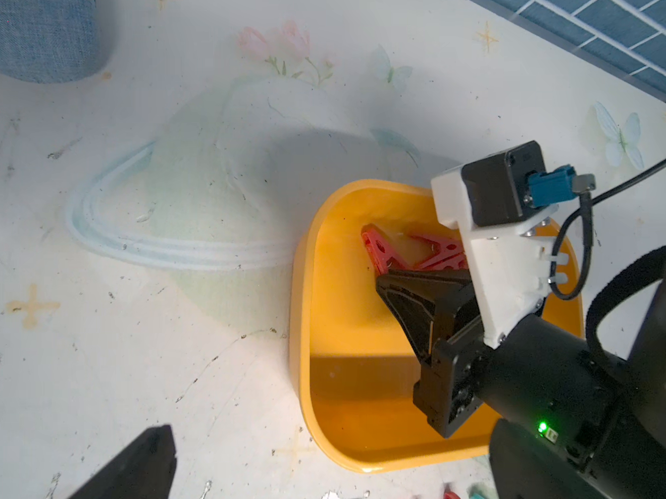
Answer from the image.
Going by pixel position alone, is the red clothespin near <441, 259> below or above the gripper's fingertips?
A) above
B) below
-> A
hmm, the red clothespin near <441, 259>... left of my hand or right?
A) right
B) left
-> A
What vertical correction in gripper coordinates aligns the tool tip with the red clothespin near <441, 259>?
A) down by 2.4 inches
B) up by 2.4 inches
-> A
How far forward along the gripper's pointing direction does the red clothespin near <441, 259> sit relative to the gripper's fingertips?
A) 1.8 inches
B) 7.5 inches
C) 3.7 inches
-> B
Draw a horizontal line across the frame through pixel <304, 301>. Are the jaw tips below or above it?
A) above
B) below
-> B
